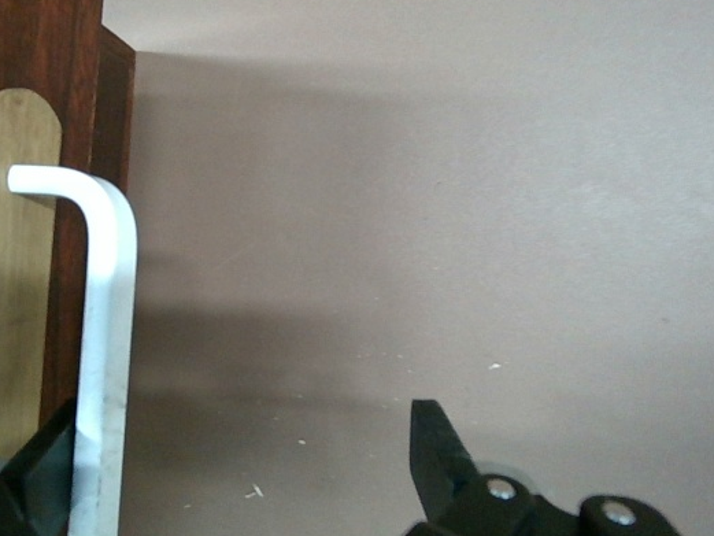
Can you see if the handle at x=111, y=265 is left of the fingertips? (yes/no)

yes

